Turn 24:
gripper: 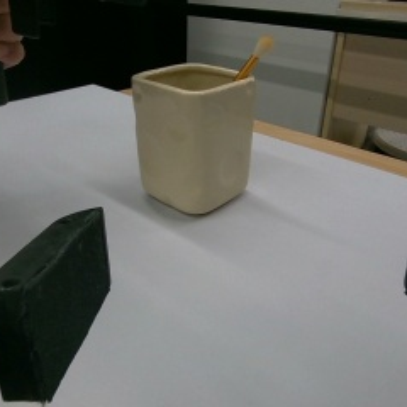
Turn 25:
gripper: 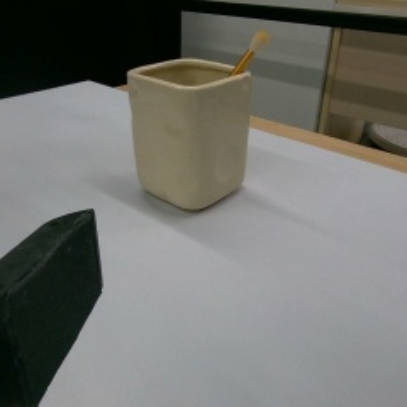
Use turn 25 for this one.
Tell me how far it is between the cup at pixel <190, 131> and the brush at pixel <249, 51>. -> 8.4 centimetres
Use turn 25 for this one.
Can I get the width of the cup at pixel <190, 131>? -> 9.4 centimetres
